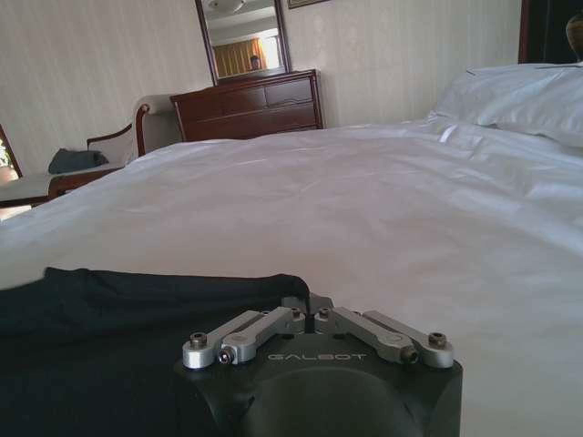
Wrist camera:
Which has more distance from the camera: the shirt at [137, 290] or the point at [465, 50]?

the point at [465, 50]

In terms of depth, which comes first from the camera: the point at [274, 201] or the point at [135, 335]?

the point at [135, 335]

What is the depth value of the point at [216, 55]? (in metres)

roughly 2.94 meters

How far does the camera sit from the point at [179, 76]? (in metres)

roughly 3.07 meters

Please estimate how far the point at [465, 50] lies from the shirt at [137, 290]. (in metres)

roughly 3.16 meters

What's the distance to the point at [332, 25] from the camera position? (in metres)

roughly 2.78 meters

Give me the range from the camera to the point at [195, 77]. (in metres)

roughly 3.06 meters

